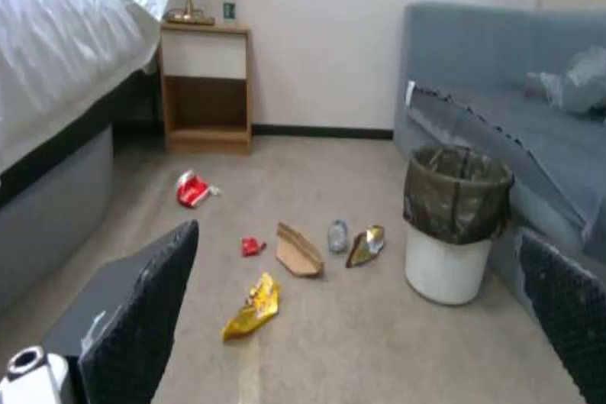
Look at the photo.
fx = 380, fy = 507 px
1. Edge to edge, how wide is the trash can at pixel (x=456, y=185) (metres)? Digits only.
0.225
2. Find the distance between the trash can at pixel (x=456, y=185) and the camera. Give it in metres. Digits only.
0.841
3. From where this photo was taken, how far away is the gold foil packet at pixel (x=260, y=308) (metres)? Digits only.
0.867
